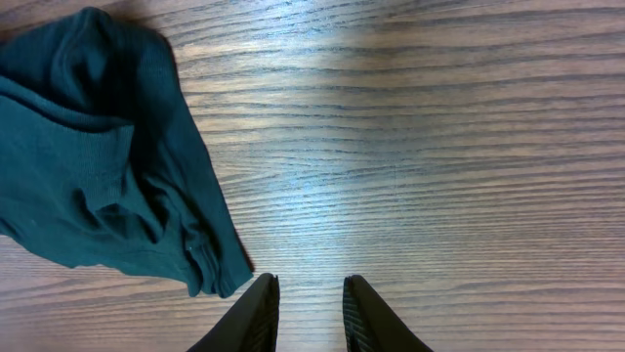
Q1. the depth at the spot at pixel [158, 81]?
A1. Approx. 16 cm.

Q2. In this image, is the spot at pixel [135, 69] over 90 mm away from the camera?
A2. Yes.

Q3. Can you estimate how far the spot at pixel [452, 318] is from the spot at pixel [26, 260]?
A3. Approx. 34 cm.

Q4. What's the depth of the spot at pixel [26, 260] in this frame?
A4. Approx. 26 cm.

